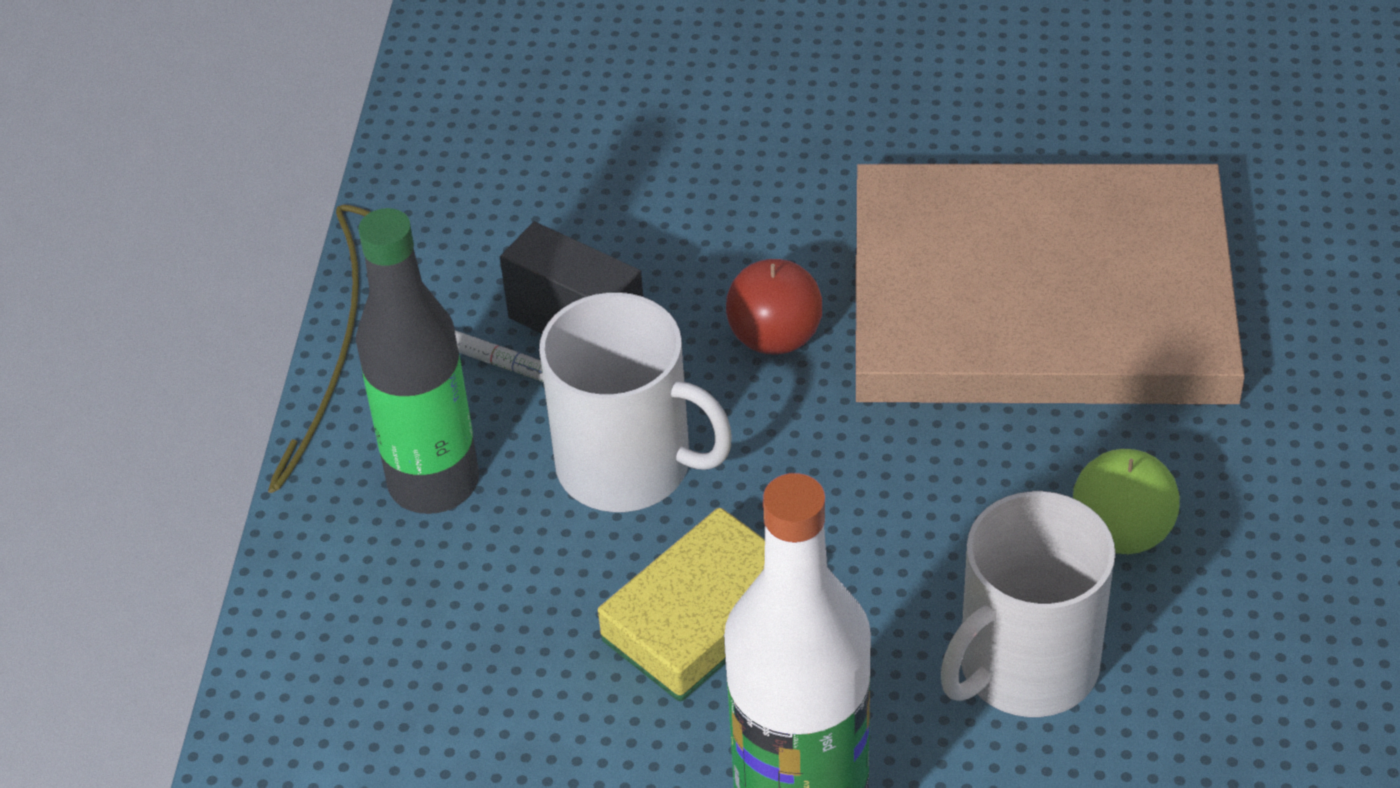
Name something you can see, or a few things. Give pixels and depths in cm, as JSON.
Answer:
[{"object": "sponge", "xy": [684, 604], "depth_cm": 154.3}]

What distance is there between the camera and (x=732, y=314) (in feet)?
5.54

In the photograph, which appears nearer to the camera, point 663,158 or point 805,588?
point 805,588

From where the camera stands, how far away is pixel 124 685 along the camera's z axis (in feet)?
8.34

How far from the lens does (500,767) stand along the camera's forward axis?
59.53 inches

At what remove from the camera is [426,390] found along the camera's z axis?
1552 mm

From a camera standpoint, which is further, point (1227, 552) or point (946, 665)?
point (1227, 552)

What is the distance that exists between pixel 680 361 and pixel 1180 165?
1.374 ft

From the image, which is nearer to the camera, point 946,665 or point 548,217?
point 946,665

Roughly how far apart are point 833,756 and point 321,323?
562mm

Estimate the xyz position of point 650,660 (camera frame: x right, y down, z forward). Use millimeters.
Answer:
(-30, 159, 1530)

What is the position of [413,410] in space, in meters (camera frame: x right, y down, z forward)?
(-0.174, 0.010, 1.562)

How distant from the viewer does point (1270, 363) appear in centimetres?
169.1

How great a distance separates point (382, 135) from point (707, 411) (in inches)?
16.89

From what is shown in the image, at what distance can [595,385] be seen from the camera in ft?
5.46

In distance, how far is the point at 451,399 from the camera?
1.57m

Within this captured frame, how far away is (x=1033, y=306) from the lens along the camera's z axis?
1693mm

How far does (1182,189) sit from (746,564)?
436mm
